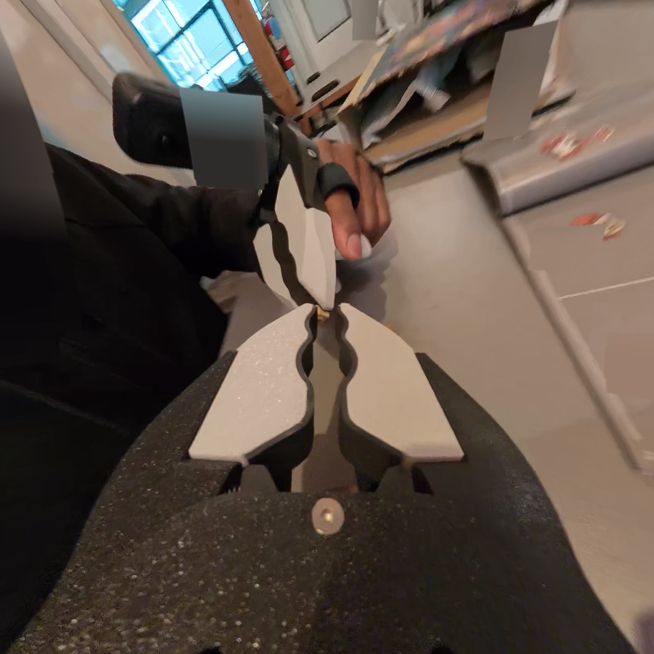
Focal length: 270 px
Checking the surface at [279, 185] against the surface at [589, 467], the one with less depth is the surface at [589, 467].
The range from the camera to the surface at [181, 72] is 433 cm.
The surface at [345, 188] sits 17 cm from the camera.
